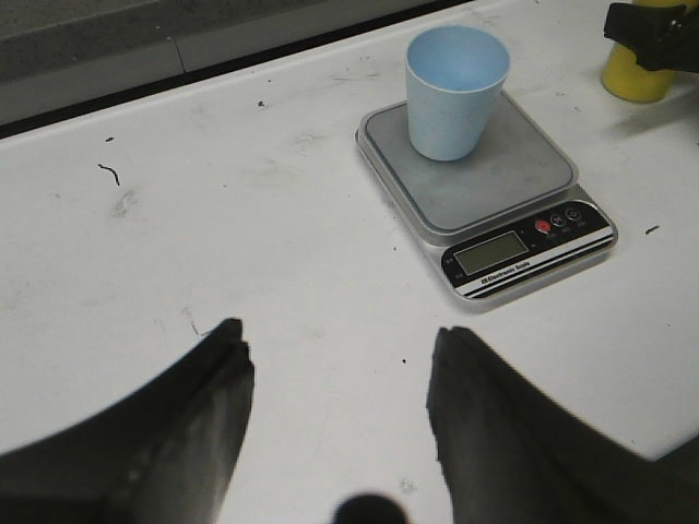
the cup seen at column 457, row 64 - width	2.6 in
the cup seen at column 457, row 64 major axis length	3.9 in
